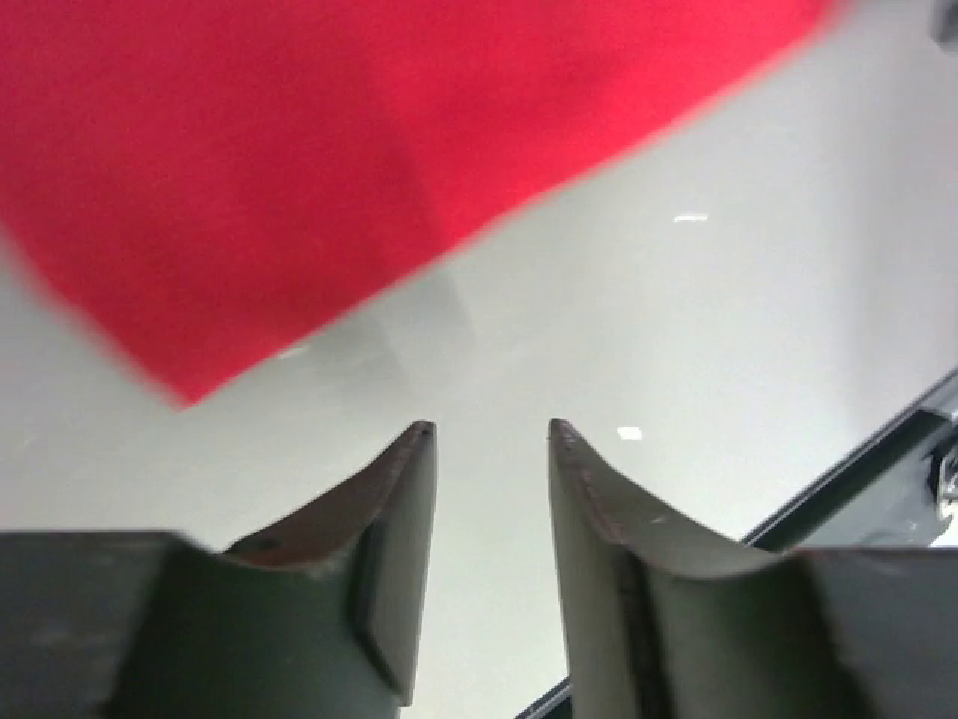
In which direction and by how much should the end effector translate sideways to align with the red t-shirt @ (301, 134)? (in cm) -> 5 centimetres left, roughly.
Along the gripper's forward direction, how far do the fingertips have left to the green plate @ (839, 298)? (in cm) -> I don't see a green plate.
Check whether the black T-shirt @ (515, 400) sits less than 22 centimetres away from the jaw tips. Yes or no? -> I can't answer that: there isn't a black T-shirt in the photo.
